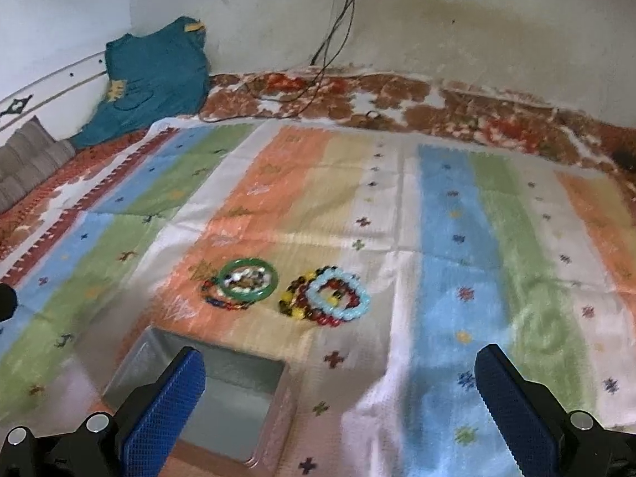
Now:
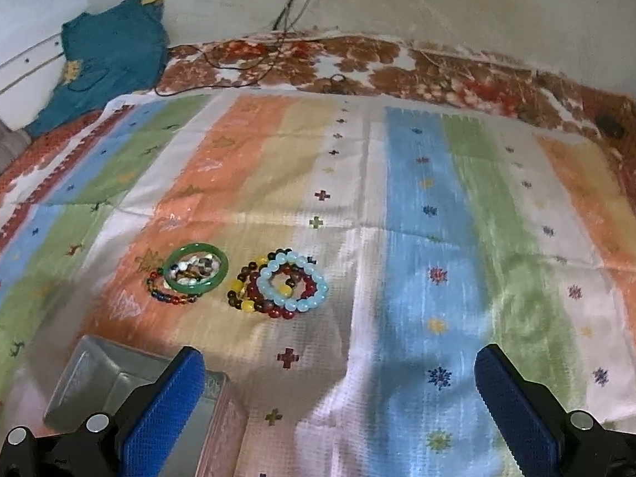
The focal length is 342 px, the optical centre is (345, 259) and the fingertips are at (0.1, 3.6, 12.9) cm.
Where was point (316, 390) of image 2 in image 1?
[359, 387]
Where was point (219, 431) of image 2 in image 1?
[275, 418]
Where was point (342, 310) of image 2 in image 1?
[382, 320]
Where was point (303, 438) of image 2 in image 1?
[348, 426]
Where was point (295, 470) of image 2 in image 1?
[339, 453]
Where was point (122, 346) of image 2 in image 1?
[183, 340]
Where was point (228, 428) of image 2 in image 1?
[284, 413]
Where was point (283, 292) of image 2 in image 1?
[330, 302]
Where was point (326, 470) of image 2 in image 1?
[367, 454]
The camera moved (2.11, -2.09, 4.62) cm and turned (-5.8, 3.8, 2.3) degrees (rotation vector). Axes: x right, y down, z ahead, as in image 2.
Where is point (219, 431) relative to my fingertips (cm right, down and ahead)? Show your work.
Match in image 1: (275, 418)
Lens distortion: too large to triangulate
Depth by eye ≈ 19.2 cm
Right of the camera ≈ -8.3 cm
Down from the camera ≈ 11.3 cm
Offset = (right, down, depth) − fingertips = (-8.3, 11.3, 19.2) − (0.1, 3.6, 12.9) = (-8.4, 7.7, 6.3) cm
If I closed now, would that point be between the fingertips? no
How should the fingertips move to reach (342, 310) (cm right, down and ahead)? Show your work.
Match in image 1: (382, 320)
Lens distortion: small
Corrected for the turn = (382, 320) rotated by (5.8, -3.8, -2.3) degrees = (361, 284)
Shift in y = 284 − 310 = -26 px
Pixels from centre = 284 − 259 = 25 px
Depth = (focal length × move down − pixels from centre × move ahead) ÷ shift = (342 × (-2.09) − 25 × 4.62) ÷ (-26) = (-714.78 − 115.5) ÷ (-26) = -830.28 ÷ (-26) = 31.9 cm
Right of the camera = (x − centre x) × depth ÷ focal length = (342 − 345) × 31.9 ÷ 342 = -0.3 cm
Down from the camera = (y − centre y) × depth ÷ focal length = (310 − 259) × 31.9 ÷ 342 = 4.8 cm
Offset = (right, down, depth) − fingertips = (-0.3, 4.8, 31.9) − (0.1, 3.6, 12.9) = (-0.4, 1.2, 19.0) cm
If I closed now, would that point be between the fingertips? no
